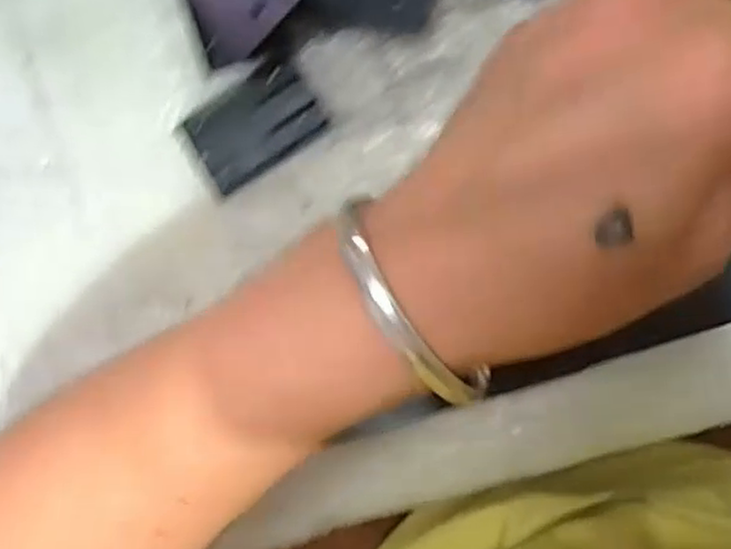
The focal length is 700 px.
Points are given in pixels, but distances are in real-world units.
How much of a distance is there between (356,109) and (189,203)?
0.249 feet

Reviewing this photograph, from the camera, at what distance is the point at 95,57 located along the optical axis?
0.942 ft

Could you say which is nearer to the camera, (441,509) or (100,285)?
(100,285)

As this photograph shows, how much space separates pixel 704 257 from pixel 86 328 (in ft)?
0.787

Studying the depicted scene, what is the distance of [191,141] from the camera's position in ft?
0.929

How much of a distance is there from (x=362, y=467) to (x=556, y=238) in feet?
0.530

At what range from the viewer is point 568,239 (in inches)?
5.45

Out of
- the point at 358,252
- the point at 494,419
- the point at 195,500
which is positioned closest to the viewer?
the point at 358,252

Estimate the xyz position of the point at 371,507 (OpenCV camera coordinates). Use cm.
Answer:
(0.2, 9.3, 28.1)

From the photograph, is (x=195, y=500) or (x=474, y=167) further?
(x=195, y=500)

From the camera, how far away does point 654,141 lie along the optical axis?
0.429 ft

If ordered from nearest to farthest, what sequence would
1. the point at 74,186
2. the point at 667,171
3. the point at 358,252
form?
1. the point at 667,171
2. the point at 358,252
3. the point at 74,186

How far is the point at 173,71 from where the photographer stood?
283mm

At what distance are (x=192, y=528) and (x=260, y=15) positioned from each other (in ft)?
0.566

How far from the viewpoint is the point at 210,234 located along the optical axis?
0.282m

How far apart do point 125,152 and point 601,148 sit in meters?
0.211

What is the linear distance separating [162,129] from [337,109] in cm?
7.2

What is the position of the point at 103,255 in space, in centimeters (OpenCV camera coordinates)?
(-10.6, -0.8, 29.1)

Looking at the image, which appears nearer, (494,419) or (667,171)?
(667,171)

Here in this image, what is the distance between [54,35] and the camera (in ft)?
0.953

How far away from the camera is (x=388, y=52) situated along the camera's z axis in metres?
0.270

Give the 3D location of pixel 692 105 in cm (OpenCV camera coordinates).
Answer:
(6.1, -3.1, 12.8)

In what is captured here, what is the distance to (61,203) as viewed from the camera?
0.967ft
